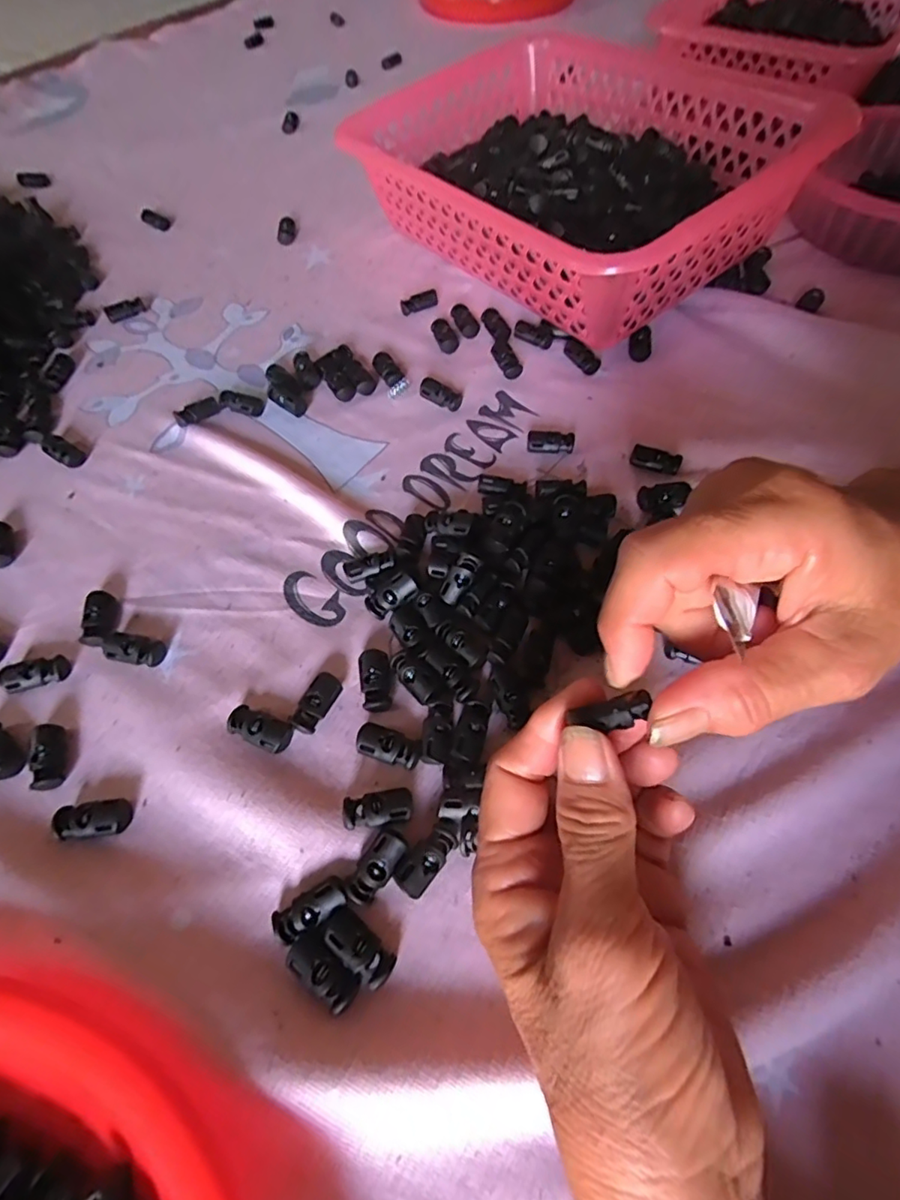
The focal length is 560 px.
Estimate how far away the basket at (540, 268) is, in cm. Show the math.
Endpoints: (337, 128), (860, 128)
True span ≈ 38.2 cm
Apparent span = 860 - 337 = 523 px
Distance = focal length · true span / apparent span = 560 · 38.2 / 523 = 40.9 cm
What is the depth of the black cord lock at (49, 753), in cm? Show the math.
Endpoints: (52, 724), (46, 791)
True span ≈ 3.0 cm
Apparent span = √((52 - 46)² + (791 - 724)²) = 67 px
Distance = focal length · true span / apparent span = 560 · 3.0 / 67 = 25.1 cm
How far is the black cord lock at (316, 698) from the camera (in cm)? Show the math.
Endpoints: (334, 675), (297, 730)
True span ≈ 3.0 cm
Apparent span = √((334 - 297)² + (730 - 675)²) = 66 px
Distance = focal length · true span / apparent span = 560 · 3.0 / 66 = 25.5 cm
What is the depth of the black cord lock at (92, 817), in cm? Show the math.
Endpoints: (51, 825), (133, 815)
True span ≈ 3.4 cm
Apparent span = √((133 - 51)² + (825 - 815)²) = 83 px
Distance = focal length · true span / apparent span = 560 · 3.4 / 83 = 22.9 cm
